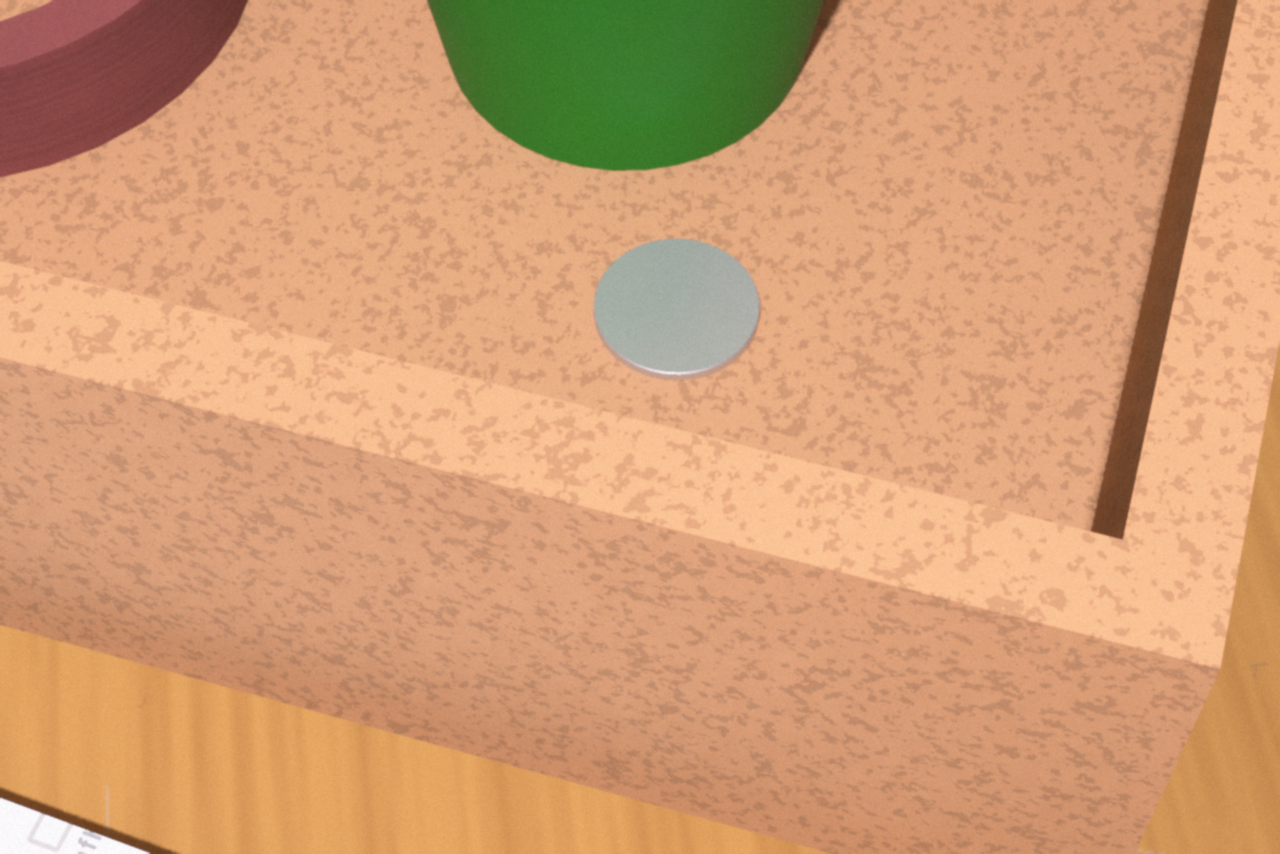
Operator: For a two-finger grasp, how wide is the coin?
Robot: 0.025 m.
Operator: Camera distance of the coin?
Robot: 0.347 m.
